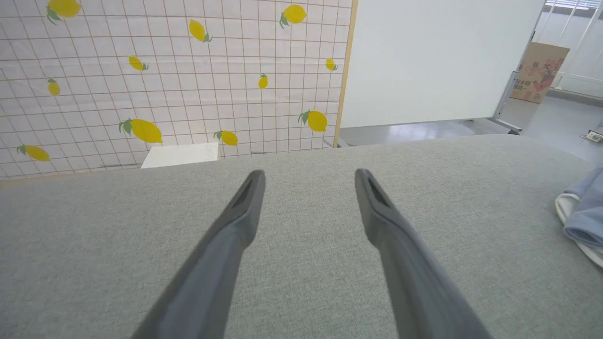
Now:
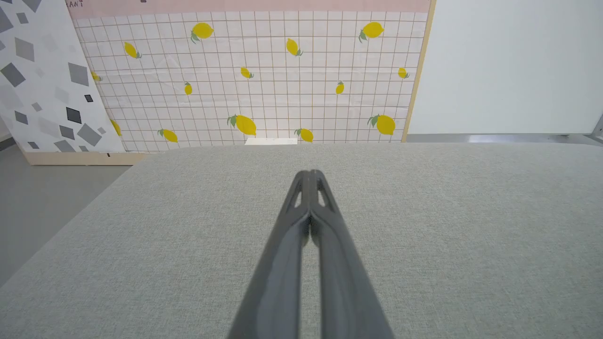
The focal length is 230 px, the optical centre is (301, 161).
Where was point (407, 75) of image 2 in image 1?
[335, 67]
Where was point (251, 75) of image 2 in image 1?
[145, 66]
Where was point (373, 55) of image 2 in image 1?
[297, 44]
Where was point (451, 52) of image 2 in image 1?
[374, 44]
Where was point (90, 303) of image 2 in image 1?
out of view
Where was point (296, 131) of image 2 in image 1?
[215, 134]
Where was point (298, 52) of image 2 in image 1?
[207, 38]
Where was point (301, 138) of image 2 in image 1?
[223, 142]
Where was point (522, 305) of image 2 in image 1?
out of view
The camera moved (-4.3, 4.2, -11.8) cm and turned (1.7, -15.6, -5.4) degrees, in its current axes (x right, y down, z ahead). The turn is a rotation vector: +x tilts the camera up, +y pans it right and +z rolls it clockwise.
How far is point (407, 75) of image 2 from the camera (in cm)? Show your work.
Match in image 1: (335, 67)
Lens distortion: small
Without the rotation = (335, 67) rotated by (-1.7, 15.6, 5.4) degrees = (412, 74)
Parallax in x = 412 - 407 = 5 px, too small to triangulate
Depth ≈ 88.0 cm
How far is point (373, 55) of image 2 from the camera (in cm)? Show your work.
Match in image 1: (297, 44)
Lens distortion: small
Without the rotation = (297, 44) rotated by (-1.7, 15.6, 5.4) degrees = (372, 51)
Parallax in y = 51 - 55 = -4 px, too small to triangulate
Depth ≈ 84.3 cm
